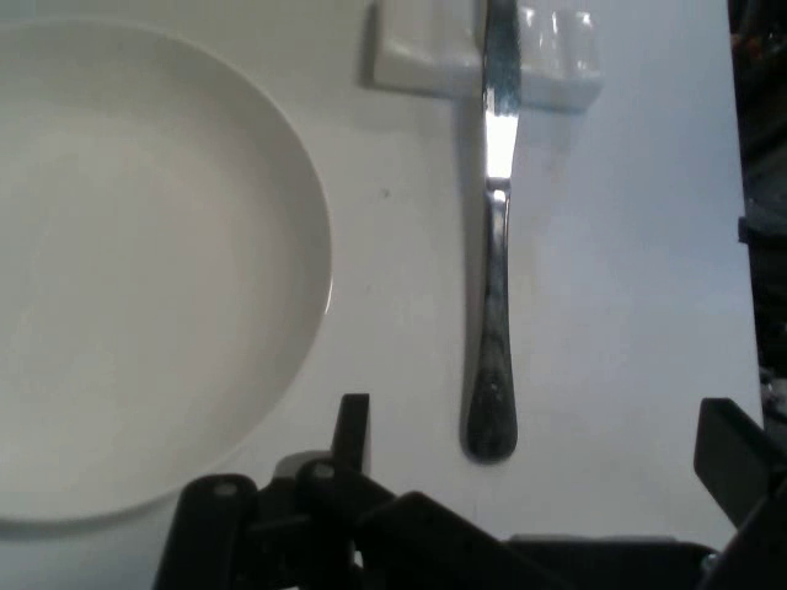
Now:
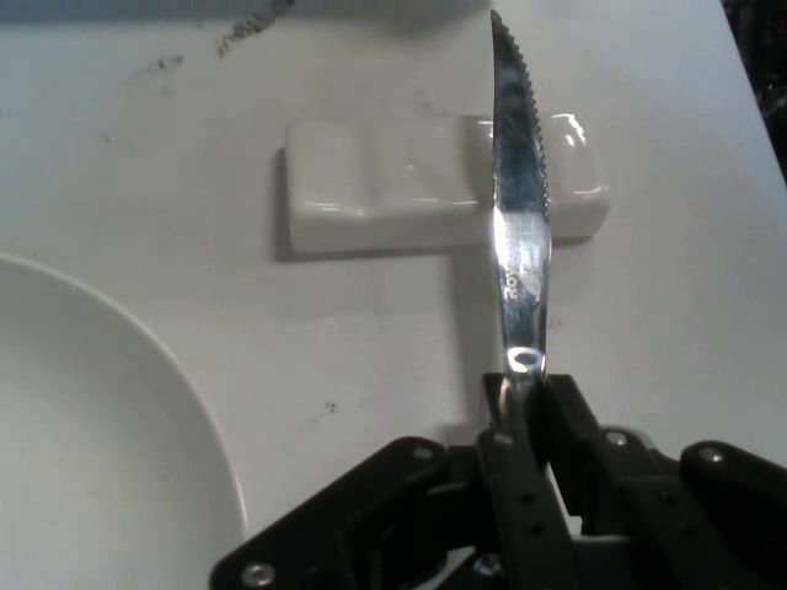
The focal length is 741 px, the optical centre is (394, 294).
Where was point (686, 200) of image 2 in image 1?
[660, 97]
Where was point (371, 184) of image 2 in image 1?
[438, 40]
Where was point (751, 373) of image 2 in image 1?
[675, 224]
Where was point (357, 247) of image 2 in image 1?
[418, 86]
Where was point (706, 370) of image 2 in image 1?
[644, 216]
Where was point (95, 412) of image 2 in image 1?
[232, 162]
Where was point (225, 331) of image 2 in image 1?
[318, 128]
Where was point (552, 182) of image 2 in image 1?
[566, 62]
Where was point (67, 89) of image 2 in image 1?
out of view
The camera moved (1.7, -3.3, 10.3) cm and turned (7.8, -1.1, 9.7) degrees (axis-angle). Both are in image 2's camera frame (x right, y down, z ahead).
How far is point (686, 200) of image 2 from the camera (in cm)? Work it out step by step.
Match in image 1: (660, 97)
Lens distortion: small
Corrected for the turn = (660, 97) rotated by (-7.8, 1.1, -9.7) degrees = (640, 159)
Disparity in x = 640 - 686 = -46 px
Pixels from centre = 640 - 394 = 246 px
Depth = (focal length * move right - pixels from centre * move ahead) / disparity = (741 * 1.7 - 246 * 10.3) / (-46) = (1259.7 - 2533.8) / (-46) = -1274.1 / (-46) = 27.7 cm
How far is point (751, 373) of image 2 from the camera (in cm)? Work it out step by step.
Match in image 1: (675, 224)
Lens distortion: small
Corrected for the turn = (675, 224) rotated by (-7.8, 1.1, -9.7) degrees = (682, 277)
Disparity in y = 277 - 373 = -96 px
Pixels from centre = 277 - 294 = -17 px
Depth = (focal length * move down - pixels from centre * move ahead) / disparity = (741 * (-3.3) - (-17) * 10.3) / (-96) = (-2445.3 - (-175.1)) / (-96) = -2270.2 / (-96) = 23.6 cm
